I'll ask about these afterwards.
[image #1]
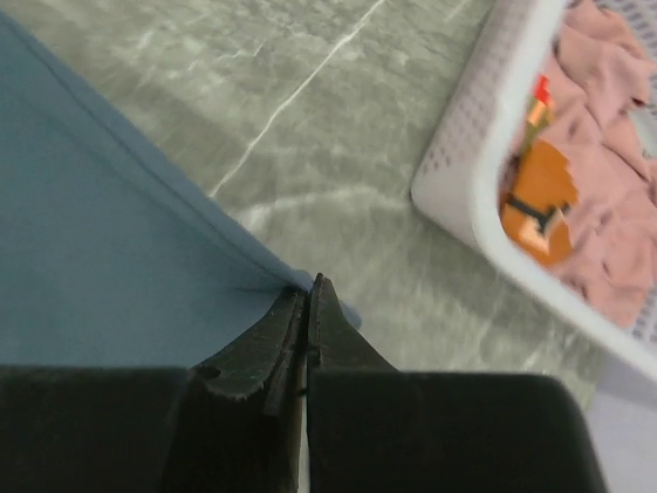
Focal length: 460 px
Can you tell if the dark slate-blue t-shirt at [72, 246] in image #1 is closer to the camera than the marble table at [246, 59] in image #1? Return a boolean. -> true
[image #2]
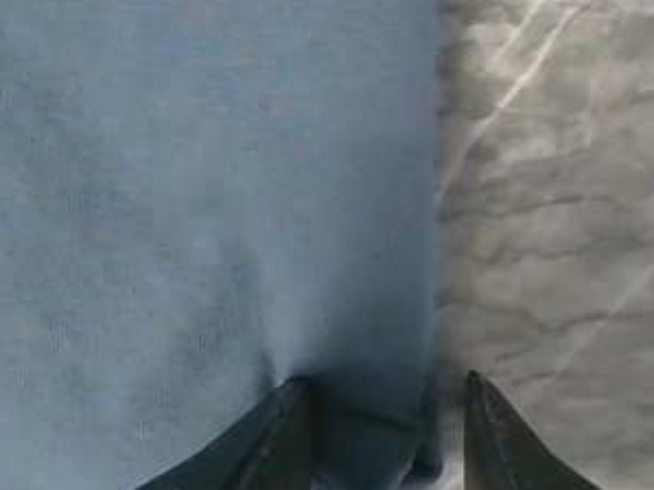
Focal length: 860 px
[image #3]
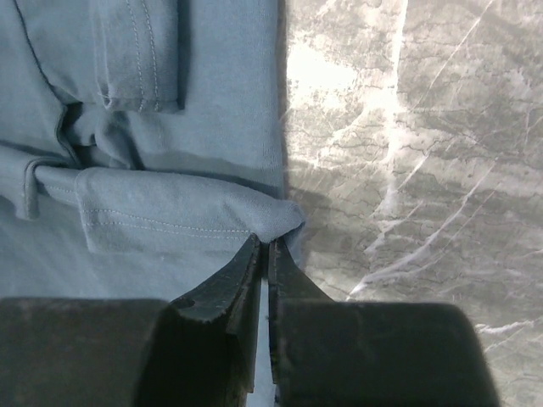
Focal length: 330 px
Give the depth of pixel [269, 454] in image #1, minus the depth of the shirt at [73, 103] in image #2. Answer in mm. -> -74
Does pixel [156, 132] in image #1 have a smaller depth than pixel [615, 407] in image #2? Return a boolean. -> false
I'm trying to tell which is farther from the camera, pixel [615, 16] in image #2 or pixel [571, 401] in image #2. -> pixel [571, 401] in image #2
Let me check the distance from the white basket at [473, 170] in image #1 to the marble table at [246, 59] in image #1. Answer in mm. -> 138
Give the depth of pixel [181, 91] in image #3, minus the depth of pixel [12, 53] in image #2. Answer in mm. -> 25
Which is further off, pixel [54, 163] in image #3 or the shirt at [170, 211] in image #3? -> pixel [54, 163] in image #3
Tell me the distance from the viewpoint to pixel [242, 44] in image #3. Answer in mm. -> 141
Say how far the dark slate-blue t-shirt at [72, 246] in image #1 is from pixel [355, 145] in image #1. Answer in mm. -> 168
